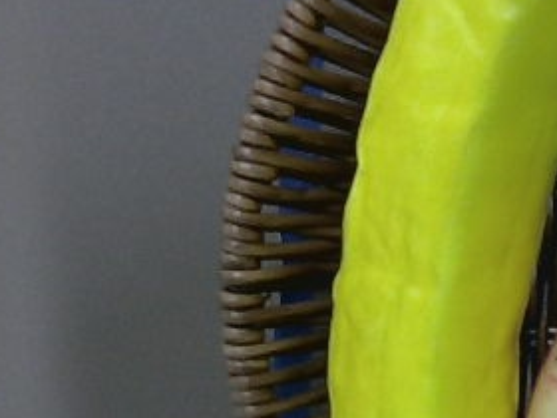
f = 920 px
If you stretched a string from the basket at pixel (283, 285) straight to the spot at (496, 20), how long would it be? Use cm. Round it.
Close to 7cm.

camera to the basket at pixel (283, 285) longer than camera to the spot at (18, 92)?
No.

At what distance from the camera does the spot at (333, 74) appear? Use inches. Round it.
8in.

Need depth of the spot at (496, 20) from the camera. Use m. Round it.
The camera is 0.16m from the spot at (496, 20).

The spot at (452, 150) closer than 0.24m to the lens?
Yes.

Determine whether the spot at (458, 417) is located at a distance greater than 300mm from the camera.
No.

